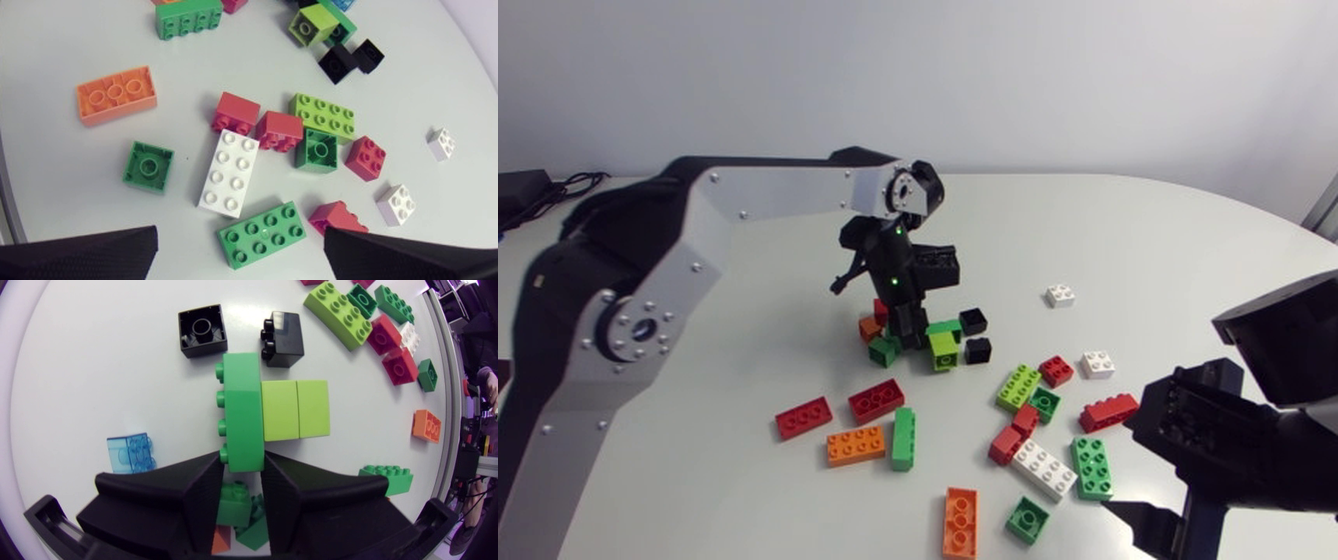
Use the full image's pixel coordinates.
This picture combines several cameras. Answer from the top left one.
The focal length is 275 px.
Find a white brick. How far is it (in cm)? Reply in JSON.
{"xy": [228, 173], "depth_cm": 20.5}
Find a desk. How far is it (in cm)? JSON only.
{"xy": [64, 164], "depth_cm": 19.0}
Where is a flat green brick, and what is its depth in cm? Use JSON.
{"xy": [262, 235], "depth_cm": 19.9}
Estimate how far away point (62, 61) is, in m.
0.209
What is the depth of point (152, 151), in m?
0.198
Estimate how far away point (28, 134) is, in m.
0.185
